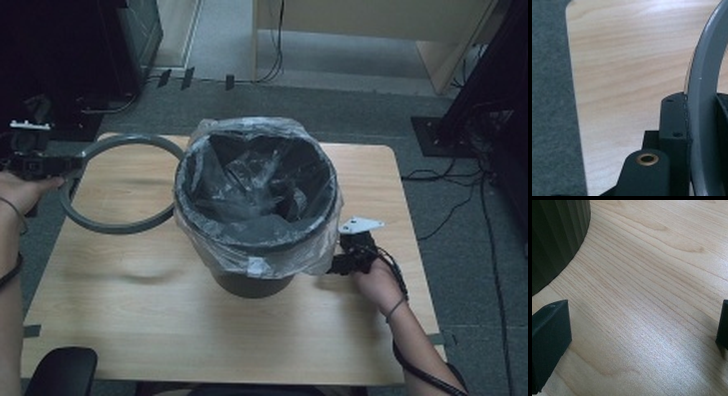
Is the distance from the camera to the surface at (x=673, y=166) smaller than the distance from the camera to the surface at (x=640, y=141)? Answer yes or no.
yes
depth of the table at (x=618, y=49)
In m, please.
0.281 meters
How far is the surface at (x=673, y=166) away from the surface at (x=640, y=141), in m?
0.161 meters
How far off is the surface at (x=557, y=163) from the table at (x=618, y=49), in m?
0.697 meters
From the camera's viewpoint, is the surface at (x=668, y=162) closer in than the surface at (x=557, y=163)? Answer yes or no.
yes
between the surface at (x=655, y=90) and the surface at (x=670, y=118) which is further from camera
the surface at (x=655, y=90)
The surface at (x=660, y=9) is how far from the camera, in m?
0.307 meters
